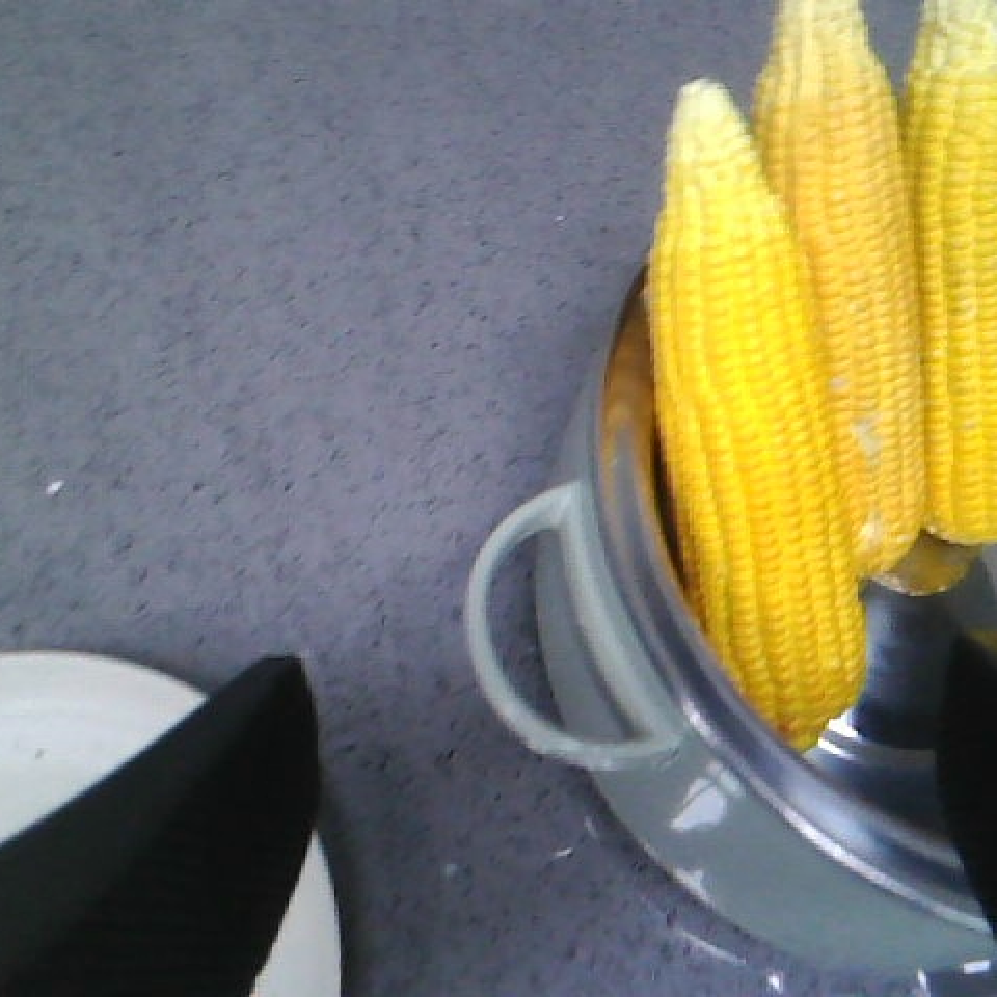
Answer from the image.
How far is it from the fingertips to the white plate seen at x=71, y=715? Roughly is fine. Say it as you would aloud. Two hundred seventy-five millimetres.
